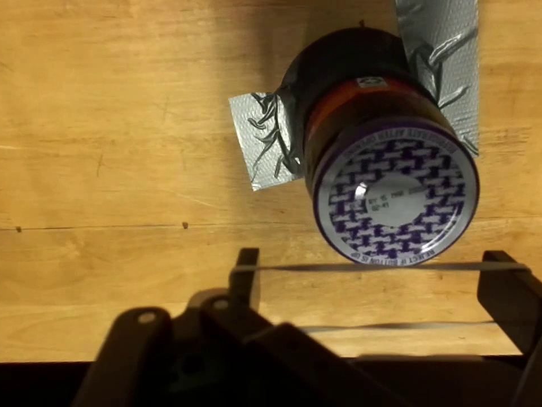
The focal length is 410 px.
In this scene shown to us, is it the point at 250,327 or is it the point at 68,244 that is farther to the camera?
the point at 68,244

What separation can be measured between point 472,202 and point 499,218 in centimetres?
18.6

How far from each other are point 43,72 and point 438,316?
1.195ft

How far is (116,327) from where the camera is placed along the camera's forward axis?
0.349 feet

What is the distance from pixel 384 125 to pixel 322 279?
229 millimetres

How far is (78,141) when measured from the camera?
1.009ft

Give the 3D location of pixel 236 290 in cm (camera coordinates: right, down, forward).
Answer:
(-1.0, 2.6, 12.7)

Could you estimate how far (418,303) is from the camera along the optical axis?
35.9 centimetres

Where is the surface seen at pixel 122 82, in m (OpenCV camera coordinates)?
(-0.099, -0.081, 0.284)

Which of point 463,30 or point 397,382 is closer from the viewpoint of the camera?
point 397,382

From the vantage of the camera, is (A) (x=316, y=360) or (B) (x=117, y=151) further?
(B) (x=117, y=151)

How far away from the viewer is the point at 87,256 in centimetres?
35.8

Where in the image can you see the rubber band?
(356, 267)

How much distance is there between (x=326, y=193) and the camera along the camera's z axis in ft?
0.516

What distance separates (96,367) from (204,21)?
0.742ft

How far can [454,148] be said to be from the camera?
0.146m

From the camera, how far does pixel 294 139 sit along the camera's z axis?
283mm

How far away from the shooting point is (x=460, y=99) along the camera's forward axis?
0.272 meters
